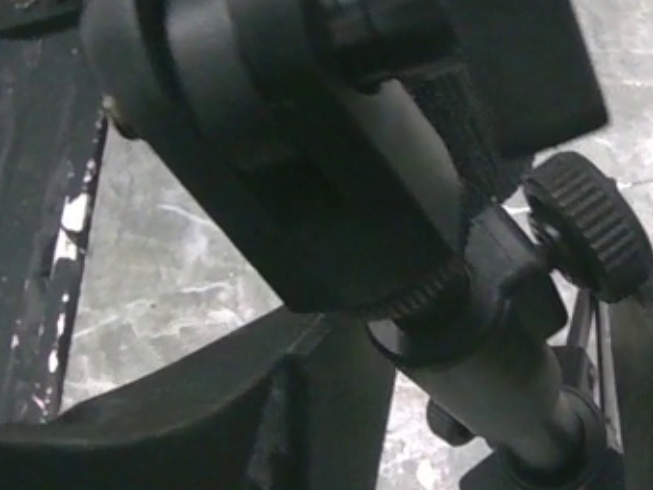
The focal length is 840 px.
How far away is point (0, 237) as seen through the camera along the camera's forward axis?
38.6 centimetres

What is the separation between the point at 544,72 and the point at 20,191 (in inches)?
14.44

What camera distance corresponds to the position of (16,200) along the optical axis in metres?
0.393

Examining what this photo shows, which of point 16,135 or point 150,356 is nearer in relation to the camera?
point 150,356

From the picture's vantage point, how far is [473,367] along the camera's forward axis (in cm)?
10.6

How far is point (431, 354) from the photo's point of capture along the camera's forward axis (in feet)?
0.338

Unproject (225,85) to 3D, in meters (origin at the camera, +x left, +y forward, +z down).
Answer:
(0.007, 0.063, -0.012)

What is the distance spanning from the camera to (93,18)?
6.8 centimetres

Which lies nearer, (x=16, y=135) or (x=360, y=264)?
(x=360, y=264)

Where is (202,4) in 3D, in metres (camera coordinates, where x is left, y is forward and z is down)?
(0.009, 0.063, -0.018)

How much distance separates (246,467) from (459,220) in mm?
29

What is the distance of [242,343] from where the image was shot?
0.336 feet

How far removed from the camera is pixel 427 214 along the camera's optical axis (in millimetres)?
73

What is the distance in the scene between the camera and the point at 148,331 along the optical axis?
0.336 m

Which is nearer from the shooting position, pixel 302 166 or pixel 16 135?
pixel 302 166

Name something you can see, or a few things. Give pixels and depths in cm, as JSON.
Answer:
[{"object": "shock mount", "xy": [338, 25], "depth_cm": 6.2}]

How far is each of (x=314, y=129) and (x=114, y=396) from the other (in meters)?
0.038
